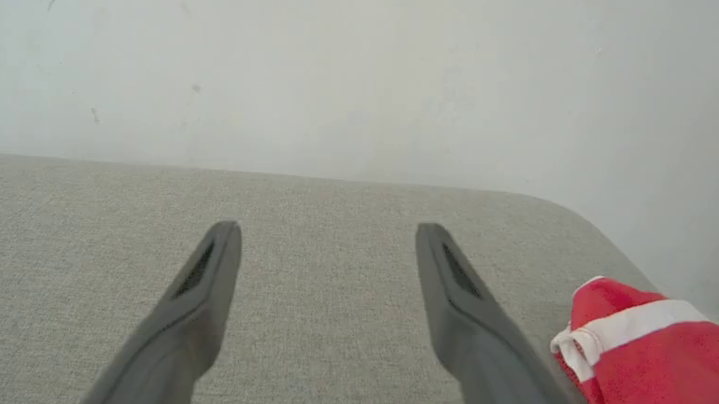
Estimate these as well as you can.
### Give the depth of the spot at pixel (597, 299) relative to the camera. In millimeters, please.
286 millimetres

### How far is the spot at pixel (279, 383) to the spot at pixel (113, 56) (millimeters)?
436 millimetres

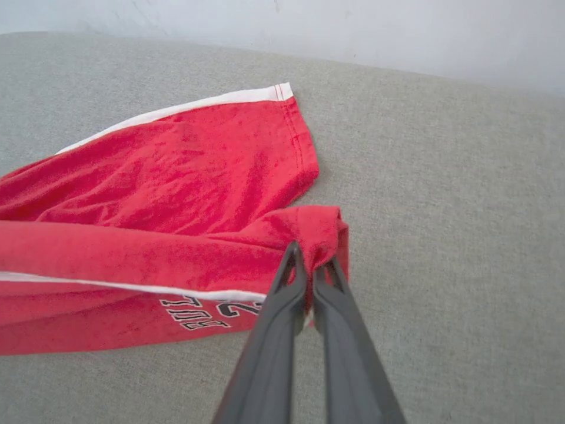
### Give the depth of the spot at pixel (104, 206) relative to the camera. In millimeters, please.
264 millimetres

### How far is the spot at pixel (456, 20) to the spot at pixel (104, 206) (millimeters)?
461 millimetres

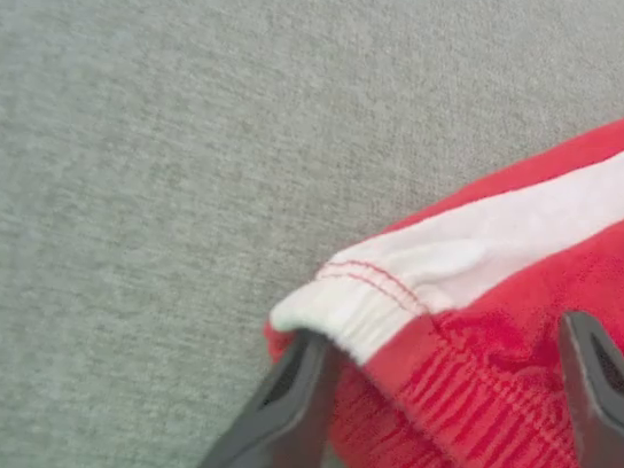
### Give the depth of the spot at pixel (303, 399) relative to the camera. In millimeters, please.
84 millimetres

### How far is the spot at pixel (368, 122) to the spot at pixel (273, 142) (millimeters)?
27 millimetres

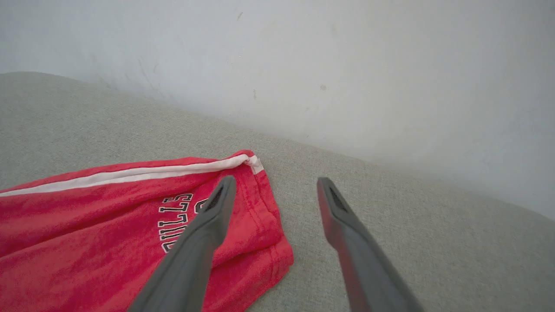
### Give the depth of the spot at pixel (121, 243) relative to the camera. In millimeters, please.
175 millimetres

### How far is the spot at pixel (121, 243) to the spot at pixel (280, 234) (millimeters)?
136 millimetres

